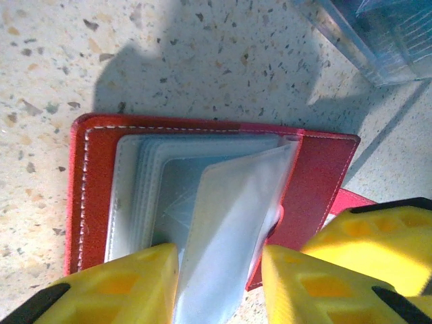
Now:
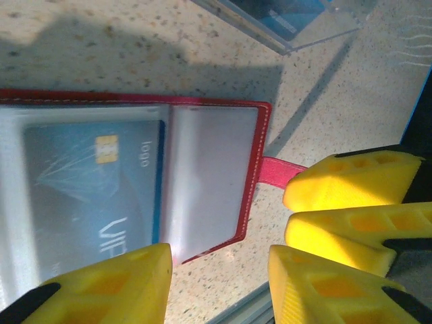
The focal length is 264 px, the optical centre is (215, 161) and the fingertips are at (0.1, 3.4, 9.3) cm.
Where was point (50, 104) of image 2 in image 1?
[190, 134]
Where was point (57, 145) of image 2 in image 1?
[189, 178]
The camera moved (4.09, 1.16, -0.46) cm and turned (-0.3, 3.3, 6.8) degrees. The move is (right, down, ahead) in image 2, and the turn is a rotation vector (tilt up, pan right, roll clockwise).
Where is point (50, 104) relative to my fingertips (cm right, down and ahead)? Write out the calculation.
In image 1: (190, 134)
Lens distortion: small
Corrected for the turn = (190, 134) rotated by (0.3, -3.3, -6.8) degrees = (171, 136)
Disparity in x = 171 − 50 = 121 px
Pixels from centre = 171 − 215 = -44 px
Depth = (focal length × move right − pixels from centre × move ahead) ÷ disparity = (264 × 4.09 − (-44) × (-0.46)) ÷ 121 = (1079.76 − 20.24) ÷ 121 = 1059.52 ÷ 121 = 8.8 cm
Right of the camera = (x − centre x) × depth ÷ focal length = (50 − 215) × 8.8 ÷ 264 = -5.5 cm
Down from the camera = (y − centre y) × depth ÷ focal length = (104 − 161) × 8.8 ÷ 264 = -1.9 cm
From the fingertips = (right, down, depth) − fingertips = (-5.5, -1.9, 8.8) − (0.1, 3.4, 9.3) = (-5.6, -5.3, -0.5) cm
Between the fingers? no
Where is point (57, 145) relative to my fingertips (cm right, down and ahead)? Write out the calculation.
In image 1: (189, 178)
Lens distortion: small
Corrected for the turn = (189, 178) rotated by (0.3, -3.3, -6.8) degrees = (176, 181)
Disparity in x = 176 − 57 = 119 px
Pixels from centre = 176 − 215 = -39 px
Depth = (focal length × move right − pixels from centre × move ahead) ÷ disparity = (264 × 4.09 − (-39) × (-0.46)) ÷ 119 = (1079.76 − 17.94) ÷ 119 = 1061.82 ÷ 119 = 8.9 cm
Right of the camera = (x − centre x) × depth ÷ focal length = (57 − 215) × 8.9 ÷ 264 = -5.3 cm
Down from the camera = (y − centre y) × depth ÷ focal length = (145 − 161) × 8.9 ÷ 264 = -0.5 cm
From the fingertips = (right, down, depth) − fingertips = (-5.3, -0.5, 8.9) − (0.1, 3.4, 9.3) = (-5.4, -3.9, -0.4) cm
Between the fingers? no
